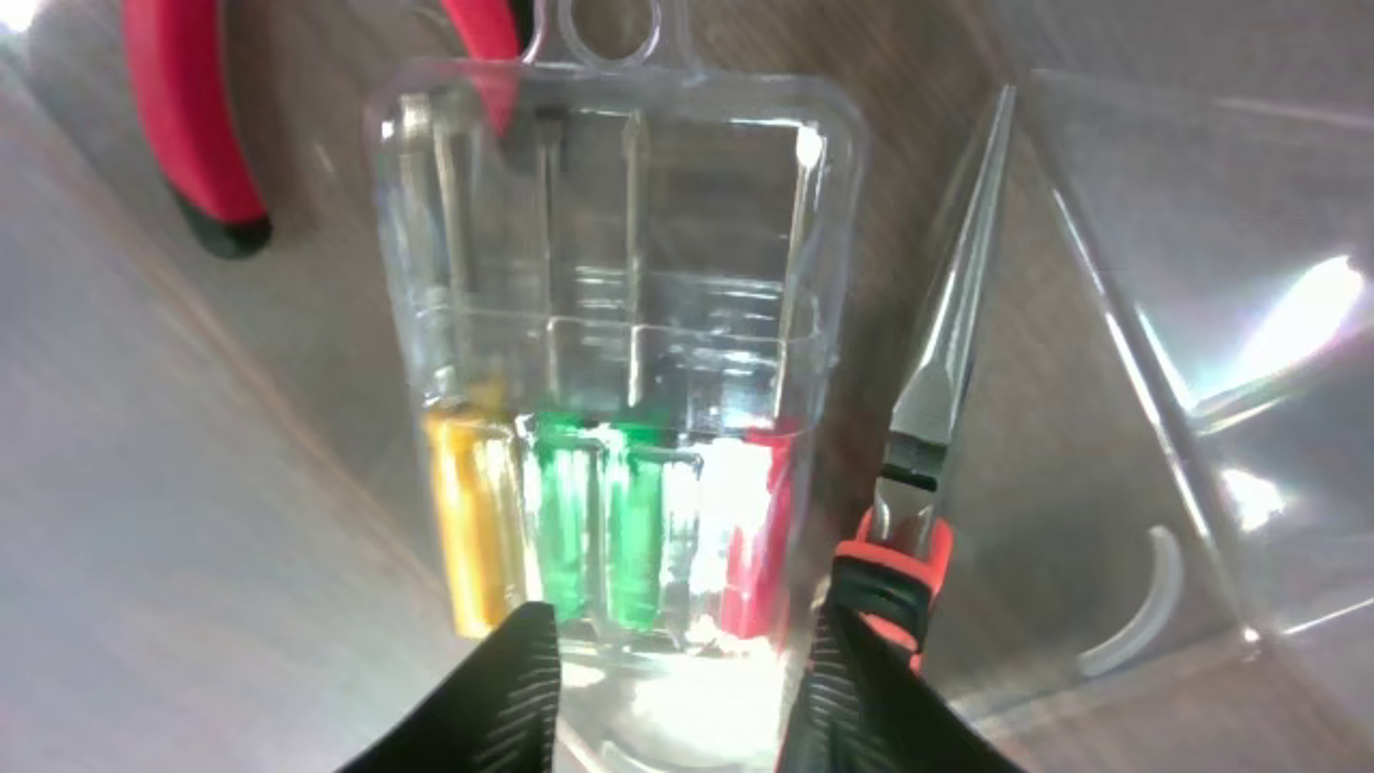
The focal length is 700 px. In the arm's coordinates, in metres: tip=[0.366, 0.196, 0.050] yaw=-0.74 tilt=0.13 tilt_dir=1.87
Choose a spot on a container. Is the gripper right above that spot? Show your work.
Container: at (679, 217)
Going straight down, the gripper lands at: (713, 450)
Gap right in the picture ~ -0.005 m
Gap up in the picture ~ 0.051 m
Picture right, in the arm's axes = (cos(yaw), sin(yaw)) = (cos(-0.74), sin(-0.74)) = (0.738, -0.674)
Picture up, in the arm's axes = (-sin(yaw), cos(yaw)) = (0.674, 0.738)
Move = gap right * picture right + gap up * picture up = -0.005 * (0.738, -0.674) + 0.051 * (0.674, 0.738) = (0.031, 0.041) m
New position = tip + move = (0.366, 0.196) + (0.031, 0.041) = (0.397, 0.237) m
Length of the move = sqrt(0.031**2 + 0.041**2) = 0.051 m
Lined up (within 0.02 m)? 0.051 >= 0.02, so no
